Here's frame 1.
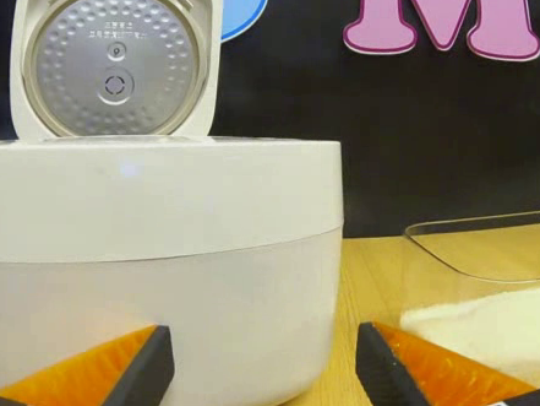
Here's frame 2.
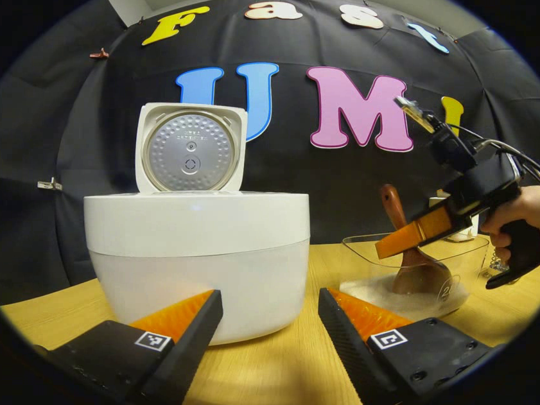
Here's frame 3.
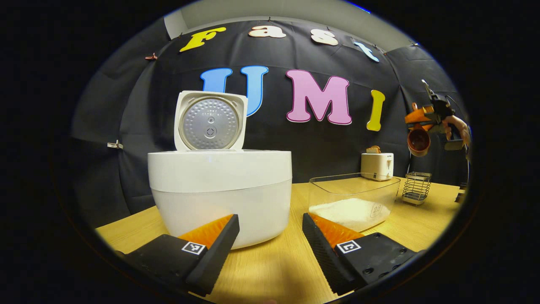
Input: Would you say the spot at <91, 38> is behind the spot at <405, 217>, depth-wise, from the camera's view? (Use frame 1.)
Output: no
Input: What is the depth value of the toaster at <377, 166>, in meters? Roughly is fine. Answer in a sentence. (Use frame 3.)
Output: The toaster at <377, 166> is at a depth of 0.58m.
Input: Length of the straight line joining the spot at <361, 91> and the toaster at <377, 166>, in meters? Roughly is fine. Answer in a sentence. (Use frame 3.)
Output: As the crow flies, the spot at <361, 91> to the toaster at <377, 166> is 0.50m.
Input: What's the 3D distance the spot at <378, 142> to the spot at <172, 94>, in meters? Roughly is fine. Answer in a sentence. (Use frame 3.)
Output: Measured point to point, the spot at <378, 142> and the spot at <172, 94> are 1.24m apart.
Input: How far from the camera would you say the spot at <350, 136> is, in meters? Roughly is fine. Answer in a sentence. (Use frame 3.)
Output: Seen from the camera, the spot at <350, 136> lies at a depth of 0.64m.
